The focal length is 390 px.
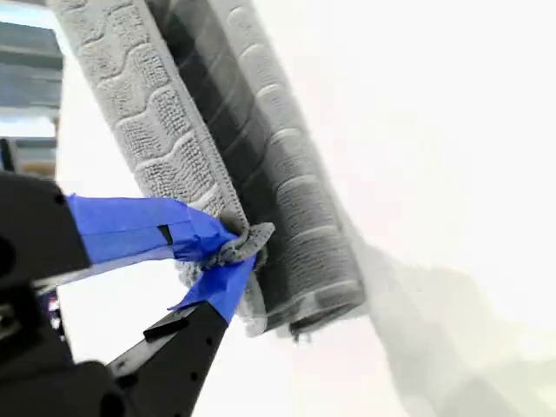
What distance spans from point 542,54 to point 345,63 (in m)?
0.070

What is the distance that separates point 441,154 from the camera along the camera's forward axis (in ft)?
0.439

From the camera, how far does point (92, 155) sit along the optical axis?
1.197 ft

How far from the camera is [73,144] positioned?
403 mm

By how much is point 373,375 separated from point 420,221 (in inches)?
2.73

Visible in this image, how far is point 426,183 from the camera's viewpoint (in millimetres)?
139

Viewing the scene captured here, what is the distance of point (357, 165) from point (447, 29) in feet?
0.185

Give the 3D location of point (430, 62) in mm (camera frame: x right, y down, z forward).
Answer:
(51, -49, 134)

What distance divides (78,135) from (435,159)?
360 millimetres

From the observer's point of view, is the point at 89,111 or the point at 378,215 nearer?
the point at 378,215

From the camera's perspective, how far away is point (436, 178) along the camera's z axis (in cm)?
13.6

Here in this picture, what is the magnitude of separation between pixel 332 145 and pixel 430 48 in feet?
0.172

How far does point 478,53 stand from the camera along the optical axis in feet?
0.402

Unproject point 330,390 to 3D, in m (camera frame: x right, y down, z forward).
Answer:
(0.023, 0.084, 0.181)

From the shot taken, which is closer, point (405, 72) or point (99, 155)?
point (405, 72)

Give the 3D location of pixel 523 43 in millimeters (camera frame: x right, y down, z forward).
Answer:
(70, -48, 113)

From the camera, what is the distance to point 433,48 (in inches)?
5.22

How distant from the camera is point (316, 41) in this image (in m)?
0.168

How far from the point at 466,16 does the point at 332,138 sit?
0.212 feet

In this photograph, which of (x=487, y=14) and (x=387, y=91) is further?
(x=387, y=91)

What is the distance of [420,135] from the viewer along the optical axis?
13.9 cm

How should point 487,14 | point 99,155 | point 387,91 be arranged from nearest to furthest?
1. point 487,14
2. point 387,91
3. point 99,155

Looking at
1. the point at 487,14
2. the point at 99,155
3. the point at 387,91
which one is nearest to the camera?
the point at 487,14
